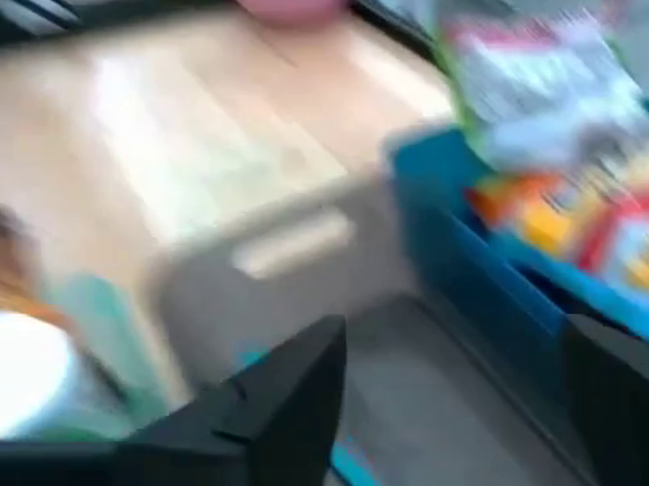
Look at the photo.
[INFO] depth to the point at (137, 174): 40.7 cm
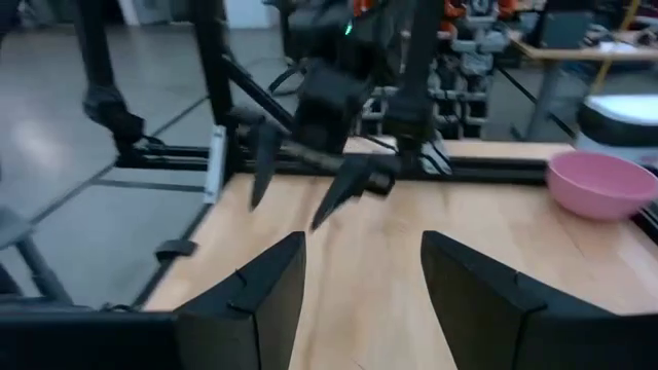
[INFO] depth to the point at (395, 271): 47.5 cm
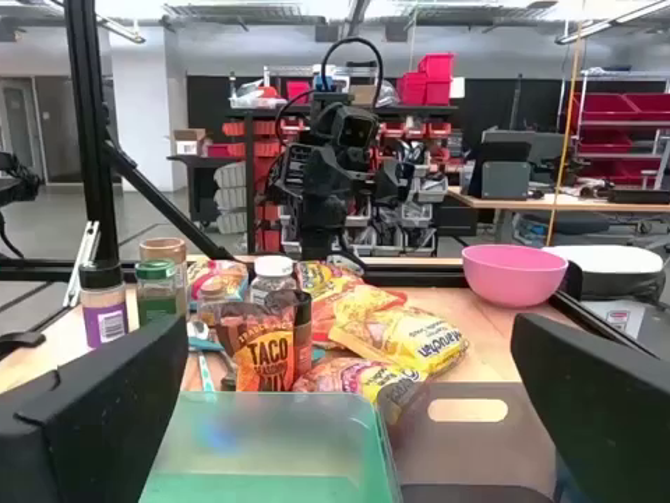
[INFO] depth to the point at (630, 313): 188.3 cm
